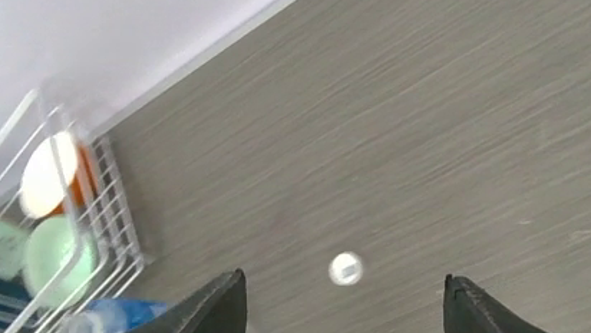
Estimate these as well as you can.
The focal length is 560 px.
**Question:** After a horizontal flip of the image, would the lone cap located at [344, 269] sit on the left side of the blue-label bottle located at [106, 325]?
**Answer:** yes

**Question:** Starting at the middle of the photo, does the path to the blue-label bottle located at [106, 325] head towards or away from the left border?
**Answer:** towards

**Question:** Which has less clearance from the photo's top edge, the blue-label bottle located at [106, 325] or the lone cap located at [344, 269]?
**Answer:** the lone cap

